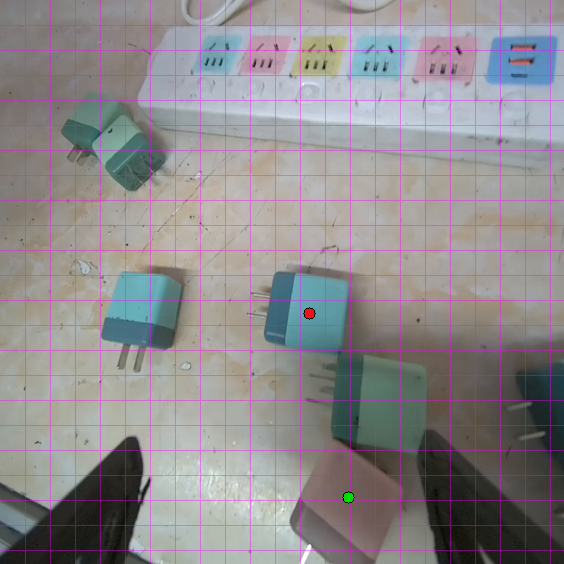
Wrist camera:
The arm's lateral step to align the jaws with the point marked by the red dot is 0.020 metres right.
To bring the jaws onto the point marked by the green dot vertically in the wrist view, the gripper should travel 0.074 metres down.
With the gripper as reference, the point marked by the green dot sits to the right.
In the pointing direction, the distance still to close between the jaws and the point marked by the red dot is 0.092 metres.
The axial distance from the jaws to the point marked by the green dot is 0.031 metres.
